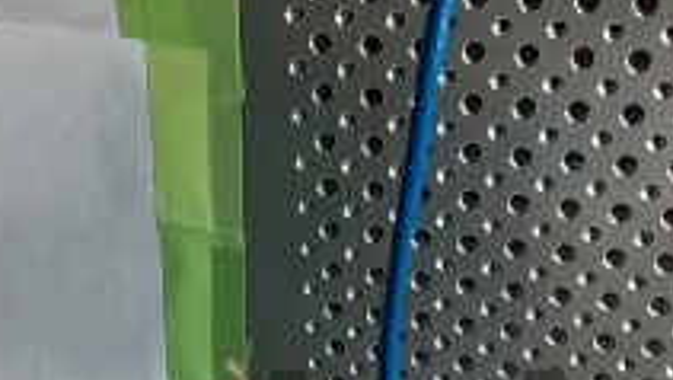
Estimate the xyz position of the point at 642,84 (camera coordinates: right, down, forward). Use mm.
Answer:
(112, -39, 352)

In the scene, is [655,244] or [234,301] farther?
[234,301]

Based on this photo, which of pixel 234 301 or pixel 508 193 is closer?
pixel 508 193

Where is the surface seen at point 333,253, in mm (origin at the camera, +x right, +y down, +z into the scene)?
(-1, 28, 418)

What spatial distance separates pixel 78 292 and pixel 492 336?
0.20 metres

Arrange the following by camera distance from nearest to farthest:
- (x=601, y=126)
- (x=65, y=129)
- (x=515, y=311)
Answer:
(x=601, y=126) → (x=515, y=311) → (x=65, y=129)

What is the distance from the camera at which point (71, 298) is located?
18.79 inches

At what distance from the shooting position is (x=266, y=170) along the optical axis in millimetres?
411

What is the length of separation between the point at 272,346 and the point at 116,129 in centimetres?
12.0

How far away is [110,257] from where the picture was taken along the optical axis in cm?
45.7

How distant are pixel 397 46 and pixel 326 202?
2.94 inches

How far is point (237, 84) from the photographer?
15.72 inches

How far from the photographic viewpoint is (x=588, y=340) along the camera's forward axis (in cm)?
39.9

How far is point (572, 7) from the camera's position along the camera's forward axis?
0.35 meters

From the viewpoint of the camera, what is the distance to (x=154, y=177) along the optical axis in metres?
0.43

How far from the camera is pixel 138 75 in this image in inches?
16.17

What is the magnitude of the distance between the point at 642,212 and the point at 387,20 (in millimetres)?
123

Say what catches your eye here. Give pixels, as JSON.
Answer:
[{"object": "blue cable", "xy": [416, 158]}]
